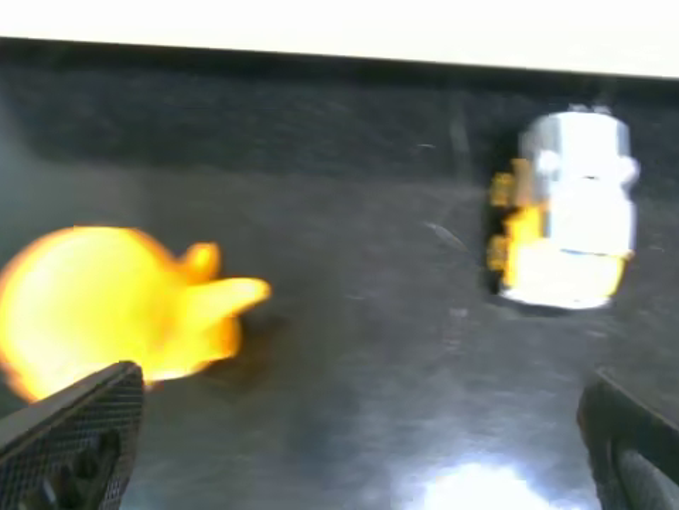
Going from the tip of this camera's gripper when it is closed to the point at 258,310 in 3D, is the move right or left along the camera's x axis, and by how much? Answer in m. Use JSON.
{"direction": "left", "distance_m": 0.052}

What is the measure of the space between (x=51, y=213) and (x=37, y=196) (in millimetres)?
19

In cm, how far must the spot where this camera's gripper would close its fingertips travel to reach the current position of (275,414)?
19.0

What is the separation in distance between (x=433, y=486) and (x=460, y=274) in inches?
5.05

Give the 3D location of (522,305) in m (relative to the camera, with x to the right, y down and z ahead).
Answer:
(0.117, 0.032, 0.293)

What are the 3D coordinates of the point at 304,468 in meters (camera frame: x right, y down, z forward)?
(-0.020, 0.123, 0.263)

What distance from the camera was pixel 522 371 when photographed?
28.0 cm

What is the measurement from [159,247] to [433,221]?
0.615 feet

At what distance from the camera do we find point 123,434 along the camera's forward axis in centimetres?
9.6

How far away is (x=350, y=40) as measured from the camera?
0.249 metres

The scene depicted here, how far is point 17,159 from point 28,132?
23 mm

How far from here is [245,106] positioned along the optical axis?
1.126ft

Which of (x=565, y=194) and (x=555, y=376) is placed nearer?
(x=565, y=194)

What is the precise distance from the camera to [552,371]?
0.280 meters

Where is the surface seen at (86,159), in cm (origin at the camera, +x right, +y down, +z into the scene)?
(-18.5, -7.0, 33.3)

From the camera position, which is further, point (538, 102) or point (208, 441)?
point (538, 102)

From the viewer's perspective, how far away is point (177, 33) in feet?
0.831

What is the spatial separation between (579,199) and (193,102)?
0.895ft

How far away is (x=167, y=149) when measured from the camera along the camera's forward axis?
33.4 cm

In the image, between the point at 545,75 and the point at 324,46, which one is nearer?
the point at 324,46

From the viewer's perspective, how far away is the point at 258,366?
283 mm

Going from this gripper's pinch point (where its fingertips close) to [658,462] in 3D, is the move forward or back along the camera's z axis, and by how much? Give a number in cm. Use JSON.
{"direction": "back", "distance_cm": 2.6}

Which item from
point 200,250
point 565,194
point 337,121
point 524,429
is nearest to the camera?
point 565,194

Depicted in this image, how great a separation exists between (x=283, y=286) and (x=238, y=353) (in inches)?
2.00

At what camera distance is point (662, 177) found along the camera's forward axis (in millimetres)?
319

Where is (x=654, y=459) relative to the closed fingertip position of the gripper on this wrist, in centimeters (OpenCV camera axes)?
(5.0, -0.4, -2.5)

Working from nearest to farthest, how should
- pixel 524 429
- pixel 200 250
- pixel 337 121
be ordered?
pixel 524 429 → pixel 200 250 → pixel 337 121
